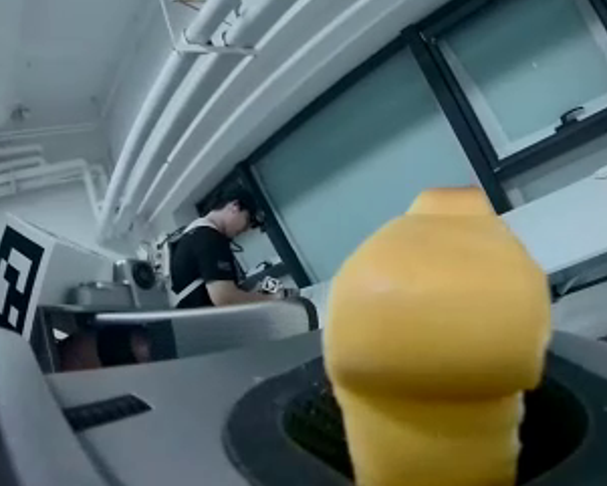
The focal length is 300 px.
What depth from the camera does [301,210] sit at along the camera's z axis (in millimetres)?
2324

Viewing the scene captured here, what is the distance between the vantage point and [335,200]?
6.755 feet

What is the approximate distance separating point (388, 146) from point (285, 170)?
88.0cm

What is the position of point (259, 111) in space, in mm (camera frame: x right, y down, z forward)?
(-291, -731, 1750)

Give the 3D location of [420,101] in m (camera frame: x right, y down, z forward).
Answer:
(0.566, -0.732, 1.391)

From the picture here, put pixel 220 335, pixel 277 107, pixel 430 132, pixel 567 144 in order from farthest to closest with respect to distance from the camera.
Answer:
1. pixel 277 107
2. pixel 430 132
3. pixel 567 144
4. pixel 220 335

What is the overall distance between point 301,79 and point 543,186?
1353mm

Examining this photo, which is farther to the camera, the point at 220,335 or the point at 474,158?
the point at 474,158

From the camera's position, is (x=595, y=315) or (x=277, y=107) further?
(x=277, y=107)

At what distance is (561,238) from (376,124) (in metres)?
1.265

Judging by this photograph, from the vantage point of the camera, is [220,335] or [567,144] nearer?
[220,335]

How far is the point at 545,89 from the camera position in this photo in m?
0.945

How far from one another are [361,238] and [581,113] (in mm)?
1521

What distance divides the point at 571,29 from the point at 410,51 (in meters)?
0.830

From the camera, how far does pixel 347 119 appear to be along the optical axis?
1.744 m

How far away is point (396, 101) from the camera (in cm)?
148.5

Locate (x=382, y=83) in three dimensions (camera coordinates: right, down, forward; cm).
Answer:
(38.0, -87.0, 149.9)

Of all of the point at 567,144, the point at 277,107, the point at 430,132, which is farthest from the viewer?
the point at 277,107

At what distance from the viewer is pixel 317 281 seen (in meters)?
2.527

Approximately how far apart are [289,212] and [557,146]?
1894 mm

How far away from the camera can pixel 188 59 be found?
1.237 metres

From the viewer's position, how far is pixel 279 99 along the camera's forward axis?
1.611 m

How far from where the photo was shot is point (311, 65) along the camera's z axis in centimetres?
138.6
